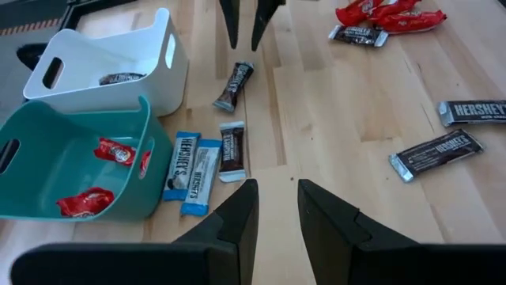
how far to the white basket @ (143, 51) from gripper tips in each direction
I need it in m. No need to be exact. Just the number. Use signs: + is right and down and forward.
-0.20, -0.06, +0.35
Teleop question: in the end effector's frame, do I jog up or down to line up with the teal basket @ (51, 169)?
down
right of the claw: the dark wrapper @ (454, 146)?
yes
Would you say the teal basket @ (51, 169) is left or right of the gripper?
left
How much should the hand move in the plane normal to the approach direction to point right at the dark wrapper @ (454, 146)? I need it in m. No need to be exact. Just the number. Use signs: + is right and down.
+0.19, +0.03
